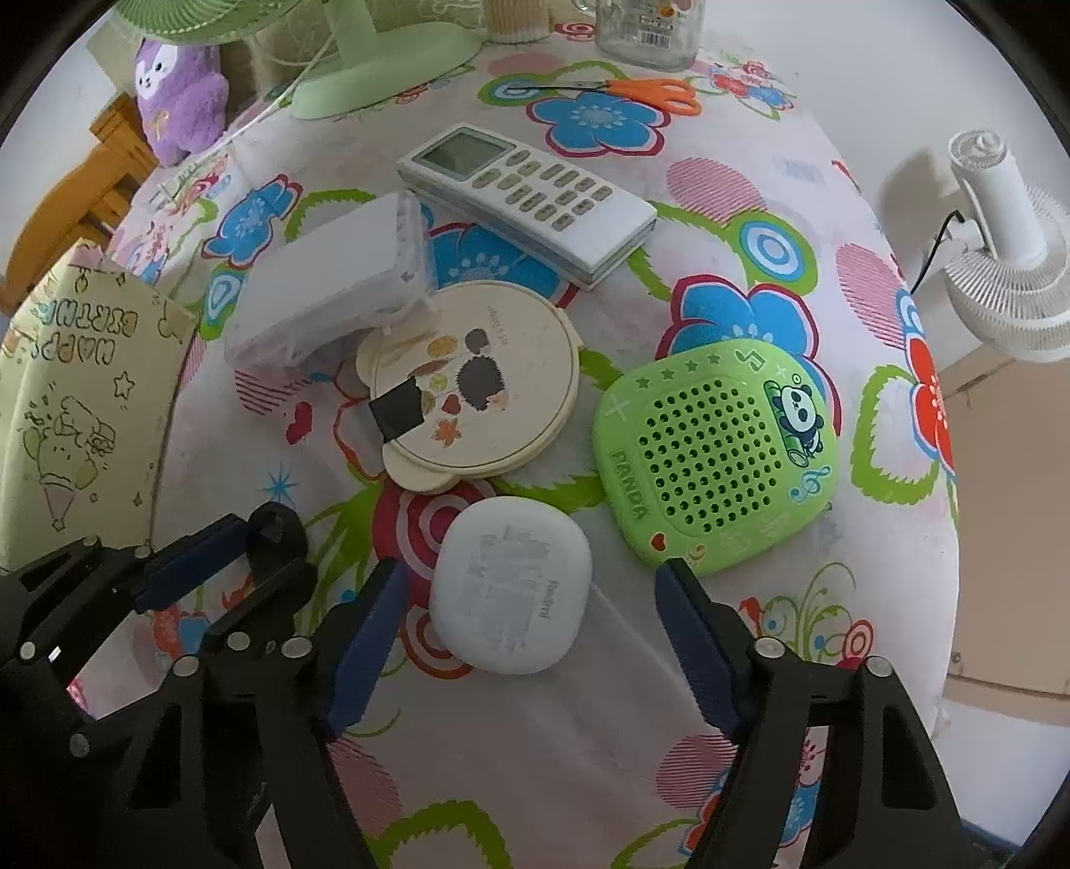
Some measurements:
Input: For this image, determine the depth of the earbud case.
Output: 109mm.
Input: Give your best guess for how wide the earbud case is.
Output: 45mm.
Input: What is the depth value of the panda speaker?
Output: 124mm.
Input: is the compact thinner than 110mm across
Output: Yes.
Input: Now find how far the panda speaker at (716,455) is from the earbud case at (512,585).
Output: 75mm.
